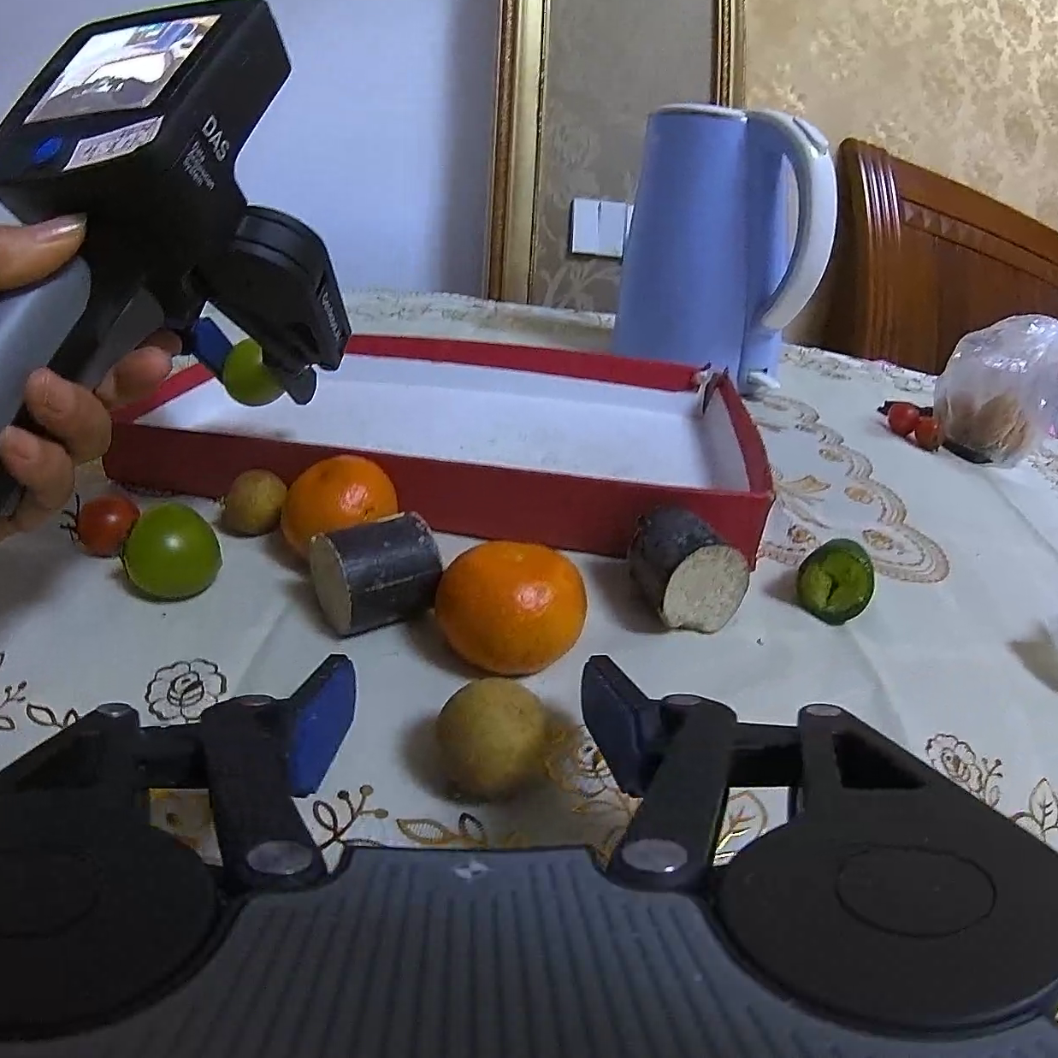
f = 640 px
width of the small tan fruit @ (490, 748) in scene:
30 mm
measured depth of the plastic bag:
344 mm
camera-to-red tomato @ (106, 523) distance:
227 mm
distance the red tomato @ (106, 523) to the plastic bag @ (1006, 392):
564 mm
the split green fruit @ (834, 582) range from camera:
214 mm
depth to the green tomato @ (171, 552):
202 mm
